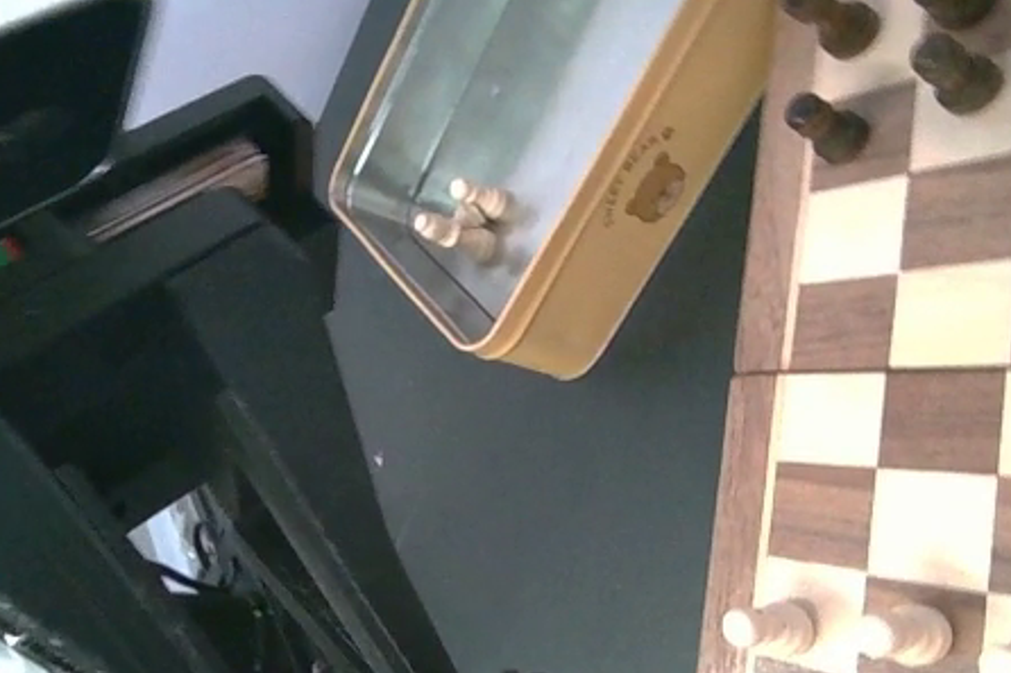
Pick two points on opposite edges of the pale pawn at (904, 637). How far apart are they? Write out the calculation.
True size ~ 1.5 cm
Opposite edges: (904, 606), (904, 665)
Apparent size = 665 - 606 = 59 px
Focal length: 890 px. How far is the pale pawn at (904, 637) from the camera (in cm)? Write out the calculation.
Depth = focal length * true size / apparent size = 890 * 1.5 / 59 = 22.6 cm
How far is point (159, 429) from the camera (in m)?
0.13
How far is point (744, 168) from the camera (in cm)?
33.3
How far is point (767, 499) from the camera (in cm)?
27.5
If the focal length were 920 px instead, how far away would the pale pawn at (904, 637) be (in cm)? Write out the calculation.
Depth = focal length * true size / apparent size = 920 * 1.5 / 59 = 23.4 cm
